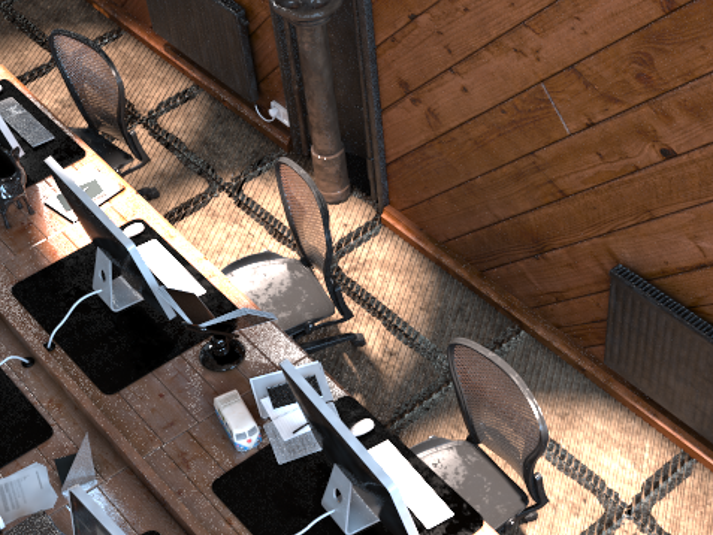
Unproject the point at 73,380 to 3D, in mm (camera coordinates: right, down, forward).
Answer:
(-1163, 468, 5500)

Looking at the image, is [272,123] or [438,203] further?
[272,123]

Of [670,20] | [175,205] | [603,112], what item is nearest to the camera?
[670,20]

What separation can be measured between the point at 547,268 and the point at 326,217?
3.82ft

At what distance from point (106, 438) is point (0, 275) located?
1156mm

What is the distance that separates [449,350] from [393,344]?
4.48ft

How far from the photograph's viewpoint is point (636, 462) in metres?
5.85

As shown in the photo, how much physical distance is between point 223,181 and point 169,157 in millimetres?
392

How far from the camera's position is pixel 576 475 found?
5.83 m

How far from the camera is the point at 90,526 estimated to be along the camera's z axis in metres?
4.38

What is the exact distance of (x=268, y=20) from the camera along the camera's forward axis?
7116 millimetres

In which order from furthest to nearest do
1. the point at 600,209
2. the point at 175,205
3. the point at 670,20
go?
the point at 175,205, the point at 600,209, the point at 670,20

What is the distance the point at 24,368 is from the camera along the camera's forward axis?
557 centimetres

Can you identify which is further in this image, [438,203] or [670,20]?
[438,203]

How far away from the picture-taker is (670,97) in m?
4.89

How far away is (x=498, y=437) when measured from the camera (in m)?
5.20

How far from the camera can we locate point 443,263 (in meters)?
6.80

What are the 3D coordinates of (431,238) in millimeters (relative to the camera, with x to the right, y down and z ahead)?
(387, -148, 6867)

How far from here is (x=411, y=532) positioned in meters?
4.51

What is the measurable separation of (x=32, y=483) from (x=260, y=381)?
98 cm

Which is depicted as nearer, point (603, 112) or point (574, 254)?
point (603, 112)

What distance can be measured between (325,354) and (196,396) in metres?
1.22

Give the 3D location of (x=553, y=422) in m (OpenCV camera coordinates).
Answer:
(0.91, 0.71, 6.06)
